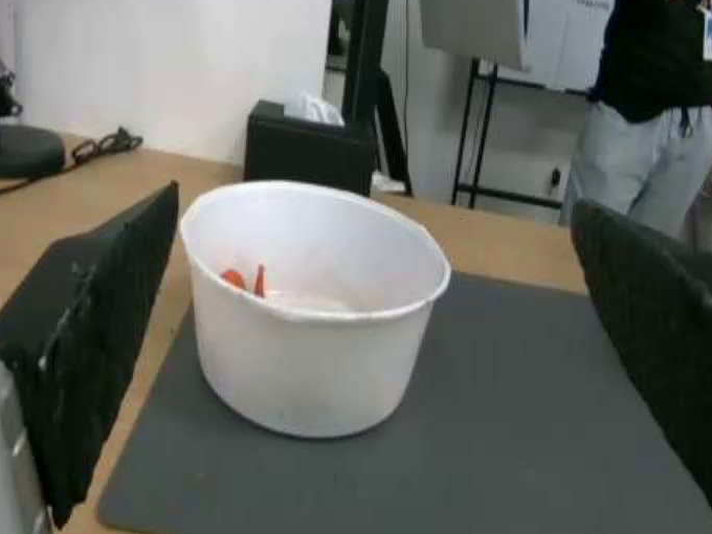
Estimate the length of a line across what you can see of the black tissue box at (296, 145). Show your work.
Actual size ≈ 19.9 cm
Edge pixels: (246, 139), (375, 155)
Size in the image = √((375 − 246)² + (155 − 139)²) = 130 px
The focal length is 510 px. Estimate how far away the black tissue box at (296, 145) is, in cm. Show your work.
Distance from the camera = focal length × actual size / size in the image = 510 × 19.9 / 130 = 78.1 cm
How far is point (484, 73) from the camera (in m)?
2.734
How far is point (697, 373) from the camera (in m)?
0.088
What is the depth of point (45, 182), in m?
0.710
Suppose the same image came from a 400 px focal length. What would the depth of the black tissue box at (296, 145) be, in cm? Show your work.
Distance from the camera = focal length × actual size / size in the image = 400 × 19.9 / 130 = 61.2 cm
